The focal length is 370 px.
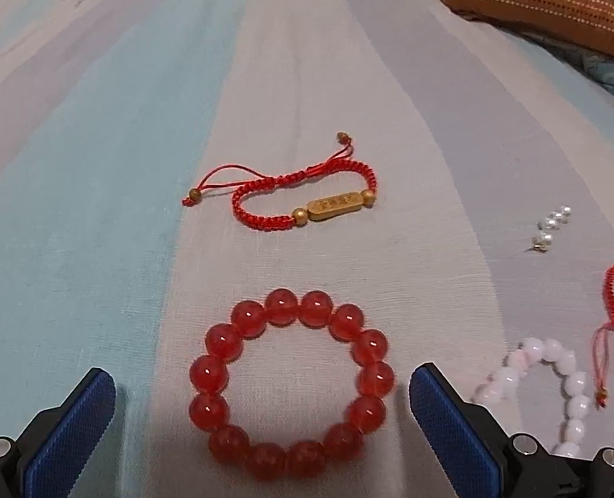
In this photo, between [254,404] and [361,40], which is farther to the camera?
[361,40]

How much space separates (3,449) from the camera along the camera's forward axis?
5.0cm

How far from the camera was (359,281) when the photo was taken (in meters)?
0.15

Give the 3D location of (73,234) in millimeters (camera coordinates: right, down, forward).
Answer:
(-116, -9, 155)

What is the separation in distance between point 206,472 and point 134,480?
0.03 metres

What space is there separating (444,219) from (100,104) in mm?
257

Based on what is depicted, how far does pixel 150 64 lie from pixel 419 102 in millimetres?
236

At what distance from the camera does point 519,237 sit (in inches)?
7.13

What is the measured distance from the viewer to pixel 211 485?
9.9 centimetres

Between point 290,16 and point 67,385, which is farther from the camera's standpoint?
point 290,16

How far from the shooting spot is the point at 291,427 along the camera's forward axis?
11.5 cm

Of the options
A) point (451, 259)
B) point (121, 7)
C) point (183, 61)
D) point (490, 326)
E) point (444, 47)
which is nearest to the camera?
point (490, 326)

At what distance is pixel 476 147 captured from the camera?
9.18 inches

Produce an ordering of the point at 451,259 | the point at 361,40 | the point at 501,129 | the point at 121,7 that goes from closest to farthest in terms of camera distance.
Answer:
the point at 451,259, the point at 501,129, the point at 361,40, the point at 121,7

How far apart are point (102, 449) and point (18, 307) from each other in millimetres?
81

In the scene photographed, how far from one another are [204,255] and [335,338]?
0.07 m

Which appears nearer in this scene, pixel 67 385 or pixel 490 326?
pixel 67 385

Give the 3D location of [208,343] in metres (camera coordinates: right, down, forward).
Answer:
(-0.036, 0.034, 0.126)

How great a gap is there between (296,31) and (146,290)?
0.34 m

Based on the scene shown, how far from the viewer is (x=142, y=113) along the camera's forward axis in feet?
0.74

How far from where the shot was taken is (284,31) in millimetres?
345

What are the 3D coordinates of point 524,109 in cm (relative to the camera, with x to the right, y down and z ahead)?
(22.3, -14.2, 30.0)

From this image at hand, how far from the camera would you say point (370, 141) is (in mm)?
218
